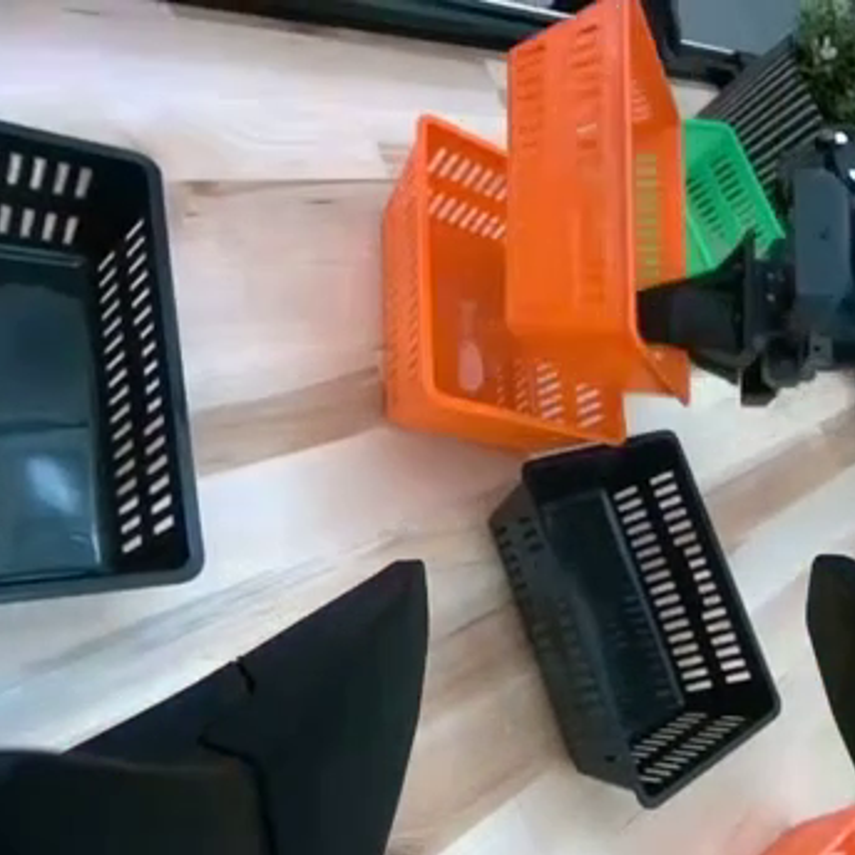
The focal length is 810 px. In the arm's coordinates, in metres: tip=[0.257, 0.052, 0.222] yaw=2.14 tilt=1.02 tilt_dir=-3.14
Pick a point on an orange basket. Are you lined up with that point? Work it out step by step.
Orange basket: pixel (595, 120)
Where the gripper would land, going straight down: (119, 743)
Offset right in the image ~ 0.090 m
Offset up in the image ~ 0.233 m
Image right, in the arm's axes = (cos(yaw), sin(yaw)) = (cos(2.14), sin(2.14)) = (-0.539, 0.842)
Image up, in the arm's axes = (-sin(yaw), cos(yaw)) = (-0.842, -0.539)
Move = offset right * image right + offset up * image up = 0.090 * (-0.539, 0.842) + 0.233 * (-0.842, -0.539) = (-0.245, -0.050) m
New position = tip + move = (0.257, 0.052) + (-0.245, -0.050) = (0.012, 0.002) m
Distance to move = sqrt((-0.245)**2 + (-0.050)**2) = 0.250 m
Lined up (within 0.02 m)? 0.250 >= 0.02, so no
